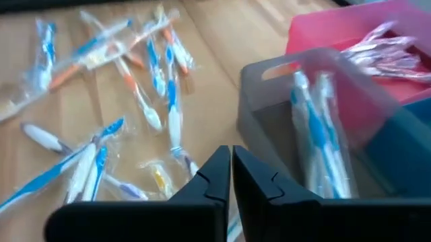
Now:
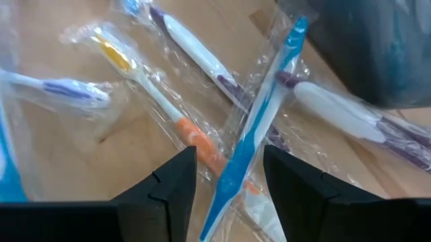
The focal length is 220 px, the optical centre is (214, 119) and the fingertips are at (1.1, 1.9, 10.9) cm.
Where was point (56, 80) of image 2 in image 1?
[126, 184]
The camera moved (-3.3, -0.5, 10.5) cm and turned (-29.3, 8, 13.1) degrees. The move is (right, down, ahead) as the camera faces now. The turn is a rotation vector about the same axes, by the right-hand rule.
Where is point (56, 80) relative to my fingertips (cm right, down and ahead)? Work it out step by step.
Match in image 1: (126, 184)
Lens distortion: small
With the camera's turn undone = (126, 184) rotated by (29.3, -8, -13.1) degrees = (97, 93)
Disparity in x = 97 - 56 = 41 px
Pixels from centre = 97 - 214 = -117 px
Depth = (focal length · move right - pixels from centre · move ahead) / disparity = (220 · (-3.3) - (-117) · 10.5) / 41 = (-726 - (-1228.5)) / 41 = 502.5 / 41 = 12.3 cm
Right of the camera ≈ -9.0 cm
Down from the camera ≈ -2.2 cm
From the fingertips = (right, down, depth) - fingertips = (-9.0, -2.2, 12.3) - (1.1, 1.9, 10.9) = (-10.1, -4.1, 1.4) cm
Is that point where the fingertips would close? no
